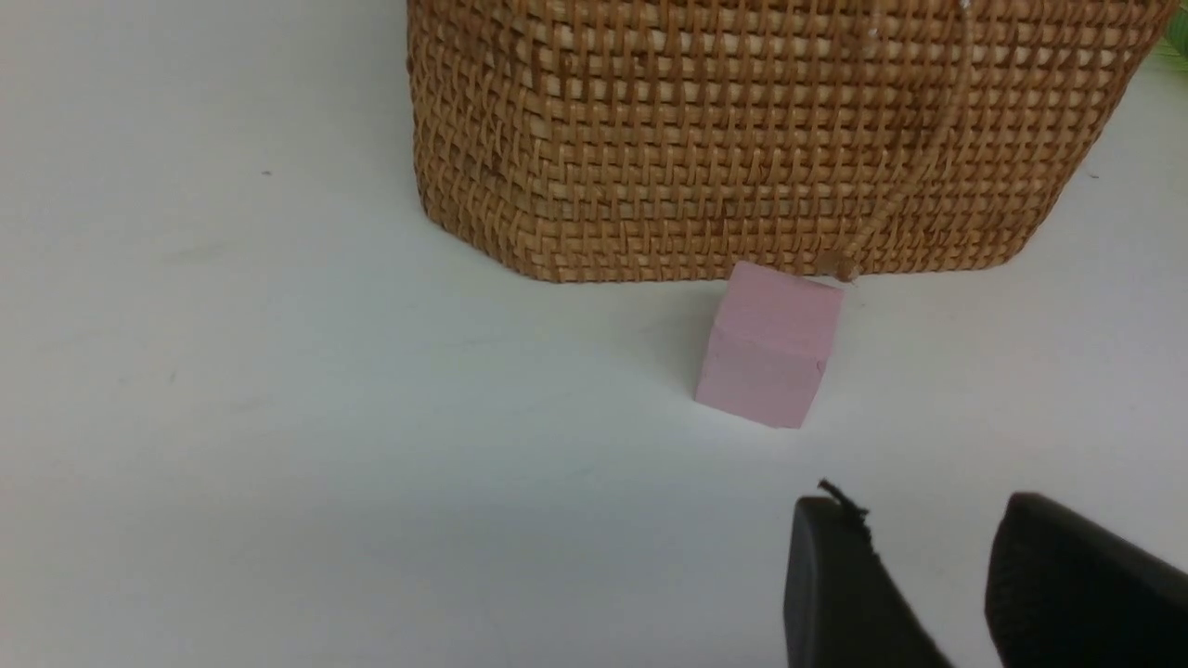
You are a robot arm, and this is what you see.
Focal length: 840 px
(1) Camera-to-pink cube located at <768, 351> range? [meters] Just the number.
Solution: 0.245
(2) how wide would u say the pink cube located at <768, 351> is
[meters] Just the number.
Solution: 0.034
